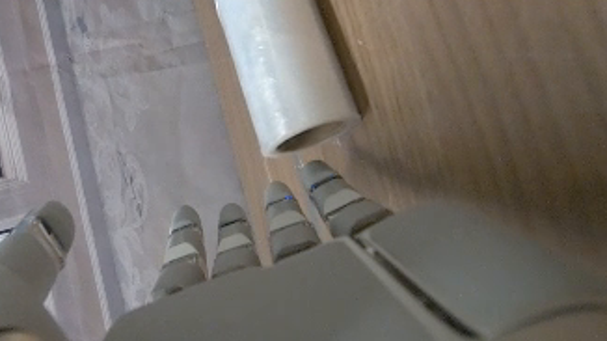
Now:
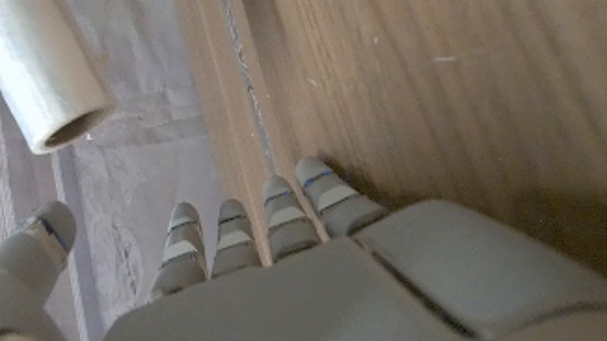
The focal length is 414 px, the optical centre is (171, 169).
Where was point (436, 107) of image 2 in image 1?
out of view
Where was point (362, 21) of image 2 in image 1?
out of view
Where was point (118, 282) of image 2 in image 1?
[124, 205]
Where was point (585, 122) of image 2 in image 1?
out of view
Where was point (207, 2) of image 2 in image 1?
out of view
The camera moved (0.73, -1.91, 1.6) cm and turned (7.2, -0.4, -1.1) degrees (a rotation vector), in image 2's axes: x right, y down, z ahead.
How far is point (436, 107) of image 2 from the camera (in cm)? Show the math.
In image 1: out of view, so can't triangulate
Depth ~ 11.0 cm
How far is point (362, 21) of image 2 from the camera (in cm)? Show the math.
In image 1: out of view, so can't triangulate
Depth ~ 13.5 cm
